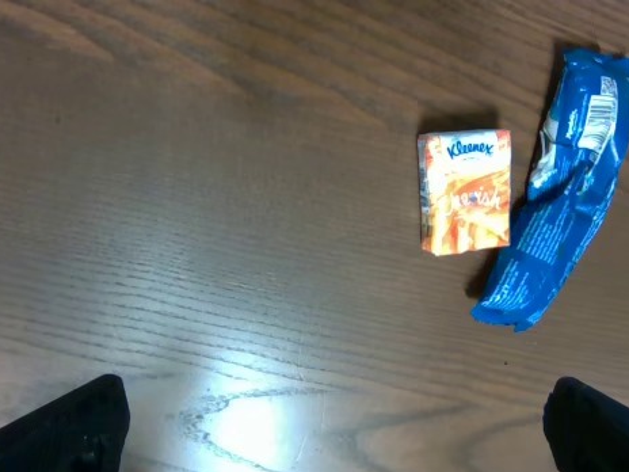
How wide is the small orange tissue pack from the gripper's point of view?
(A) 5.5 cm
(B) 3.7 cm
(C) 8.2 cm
(A)
